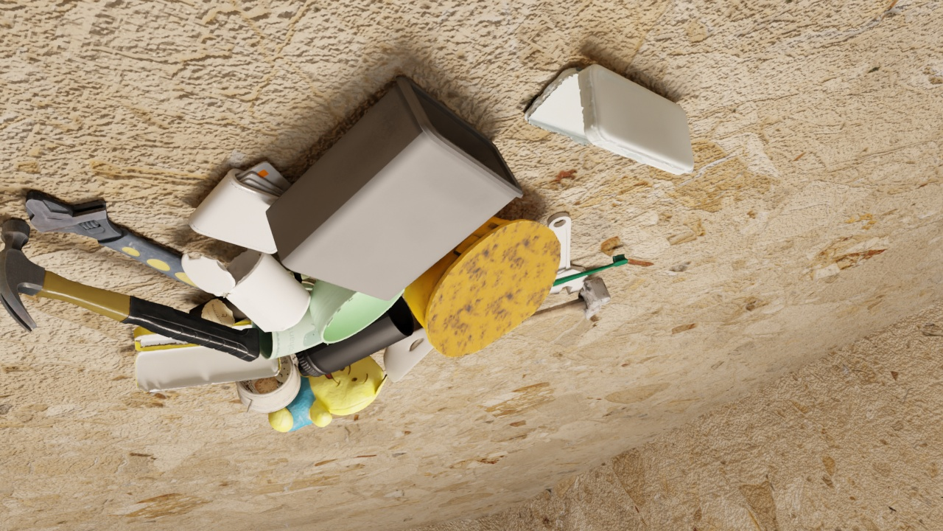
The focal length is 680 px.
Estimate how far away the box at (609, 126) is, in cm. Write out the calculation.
Opposite edges: (531, 103), (693, 167)
Actual span ≈ 21.2 cm
Span in pixels = sqrt((693 - 531)^2 + (167 - 103)^2) = 174 px
Depth = focal length * actual span / span in pixels = 680 * 21.2 / 174 = 82.9 cm
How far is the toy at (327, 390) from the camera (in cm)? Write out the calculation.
Opposite edges: (268, 415), (385, 378)
Actual span ≈ 21.6 cm
Span in pixels = sqrt((385 - 268)^2 + (415 - 378)^2) = 123 px
Depth = focal length * actual span / span in pixels = 680 * 21.6 / 123 = 119.4 cm
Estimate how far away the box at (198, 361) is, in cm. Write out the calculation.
Opposite edges: (134, 341), (277, 373)
Actual span ≈ 22.4 cm
Span in pixels = sqrt((277 - 134)^2 + (373 - 341)^2) = 147 px
Depth = focal length * actual span / span in pixels = 680 * 22.4 / 147 = 103.6 cm
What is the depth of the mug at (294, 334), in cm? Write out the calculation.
Opposite edges: (303, 281), (303, 349)
Actual span ≈ 10.1 cm
Span in pixels = 349 - 281 = 68 px
Depth = focal length * actual span / span in pixels = 680 * 10.1 / 68 = 101.0 cm
